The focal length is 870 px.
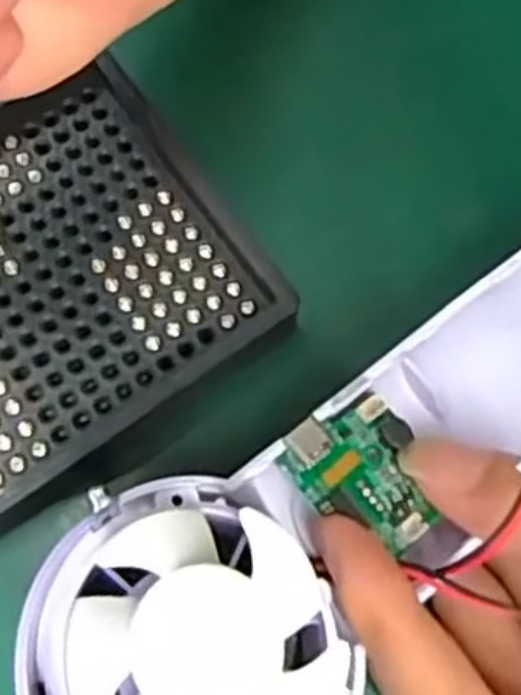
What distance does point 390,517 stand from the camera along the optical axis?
0.617 feet

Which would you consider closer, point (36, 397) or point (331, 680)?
point (331, 680)

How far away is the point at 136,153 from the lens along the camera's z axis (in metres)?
0.219

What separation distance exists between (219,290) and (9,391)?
0.183 ft

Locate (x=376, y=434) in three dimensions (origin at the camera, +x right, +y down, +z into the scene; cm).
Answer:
(2.4, 1.8, 19.3)

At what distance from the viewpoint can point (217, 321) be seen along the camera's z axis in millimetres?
210

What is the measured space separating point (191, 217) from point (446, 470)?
0.280 feet

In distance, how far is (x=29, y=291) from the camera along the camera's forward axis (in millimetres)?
207

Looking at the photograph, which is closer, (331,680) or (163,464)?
(331,680)

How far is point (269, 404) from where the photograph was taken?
8.46 inches

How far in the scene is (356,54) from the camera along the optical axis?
10.49 inches

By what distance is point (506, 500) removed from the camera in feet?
0.574

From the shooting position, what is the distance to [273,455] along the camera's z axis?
186mm

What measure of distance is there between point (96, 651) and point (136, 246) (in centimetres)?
9.6

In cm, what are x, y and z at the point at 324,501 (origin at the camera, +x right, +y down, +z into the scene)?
(1.3, 3.1, 18.5)

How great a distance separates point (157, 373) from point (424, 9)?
14.5 cm

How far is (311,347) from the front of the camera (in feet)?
0.726

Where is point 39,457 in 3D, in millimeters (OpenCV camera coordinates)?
(-51, 25, 198)

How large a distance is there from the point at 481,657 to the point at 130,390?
9.5cm

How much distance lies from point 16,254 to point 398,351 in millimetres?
95
